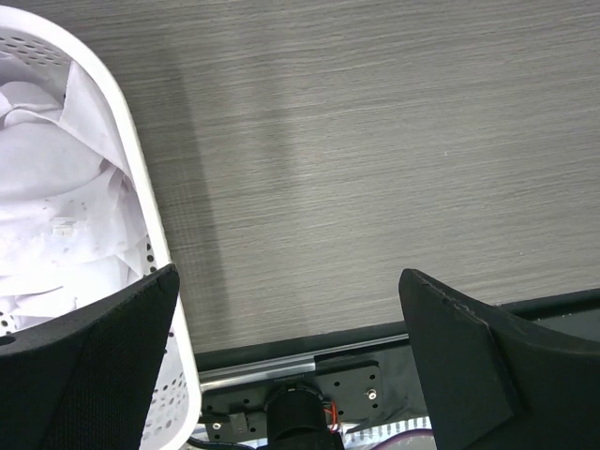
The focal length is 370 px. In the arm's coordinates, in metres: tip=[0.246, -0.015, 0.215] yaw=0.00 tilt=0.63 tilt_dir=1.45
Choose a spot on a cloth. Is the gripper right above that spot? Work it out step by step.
Cloth: pixel (73, 232)
Spot straight below the gripper: (275, 193)
Error right in the image ≈ -0.143 m
Error up in the image ≈ -0.012 m
Image right, in the arm's axes = (cos(yaw), sin(yaw)) = (cos(0.00), sin(0.00)) = (1.000, 0.000)
Image up, in the arm's axes = (-sin(yaw), cos(yaw)) = (0.000, 1.000)
Move = error right × image right + error up × image up = -0.143 × (1.000, 0.000) + (-0.012) × (0.000, 1.000) = (-0.143, -0.012) m
Goal = tip + move = (0.246, -0.015) + (-0.143, -0.012) = (0.103, -0.027) m
Distance to move = √((-0.143)² + (-0.012)²) = 0.144 m
Lined up (within 0.02 m)? 0.144 ≥ 0.02, so no
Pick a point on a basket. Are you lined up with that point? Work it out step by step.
Basket: pixel (47, 47)
Spot straight below the gripper: (275, 193)
Error right in the image ≈ -0.149 m
Error up in the image ≈ 0.108 m
Image right, in the arm's axes = (cos(yaw), sin(yaw)) = (cos(0.00), sin(0.00)) = (1.000, 0.000)
Image up, in the arm's axes = (-sin(yaw), cos(yaw)) = (0.000, 1.000)
Move = error right × image right + error up × image up = -0.149 × (1.000, 0.000) + 0.108 × (0.000, 1.000) = (-0.149, 0.108) m
Goal = tip + move = (0.246, -0.015) + (-0.149, 0.108) = (0.097, 0.093) m
Distance to move = √((-0.149)² + 0.108²) = 0.184 m
Lined up (within 0.02 m)? 0.184 ≥ 0.02, so no
